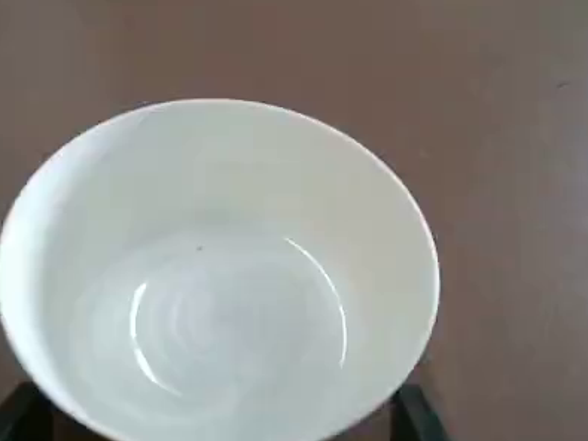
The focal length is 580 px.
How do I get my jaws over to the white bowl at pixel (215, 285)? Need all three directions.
0.005 m to the left; 0.022 m up; 0.028 m forward
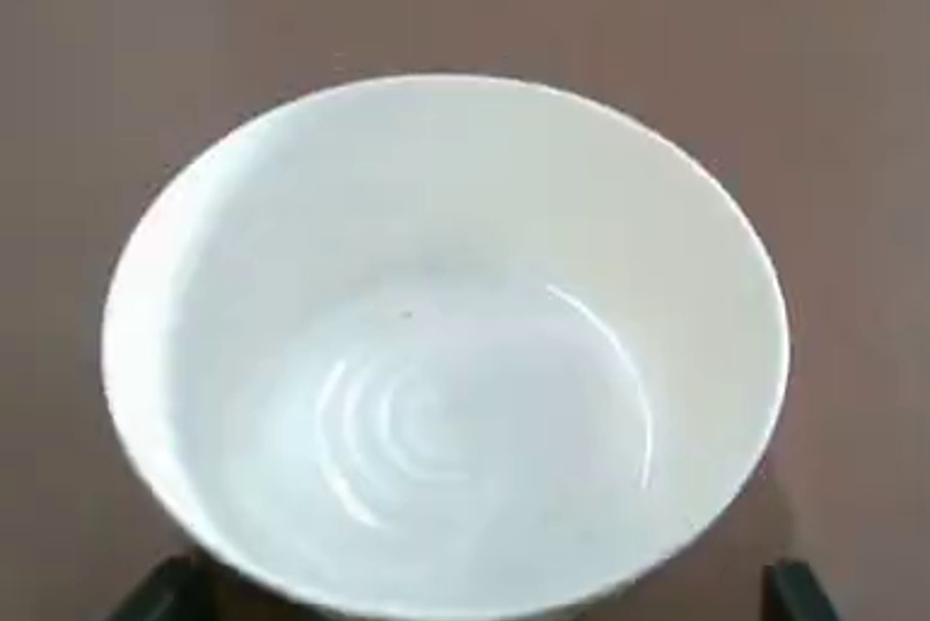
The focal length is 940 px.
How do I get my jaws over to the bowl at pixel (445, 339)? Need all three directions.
0.013 m to the left; 0.031 m up; 0.044 m forward
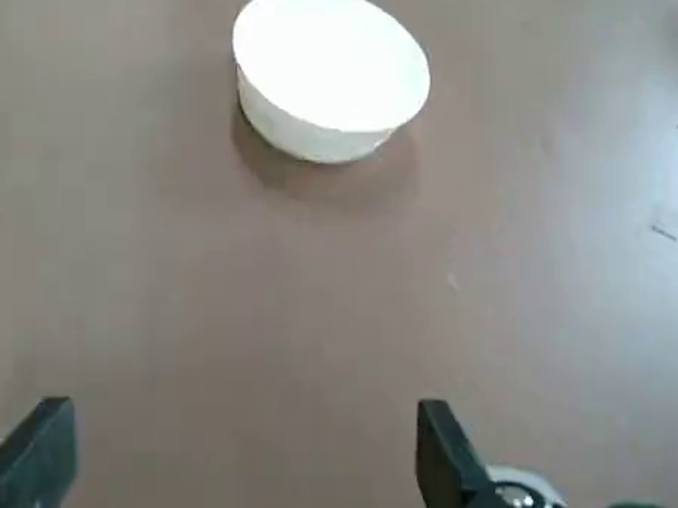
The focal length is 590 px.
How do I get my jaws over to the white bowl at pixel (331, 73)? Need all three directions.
0.036 m to the right; 0.112 m up; 0.221 m forward
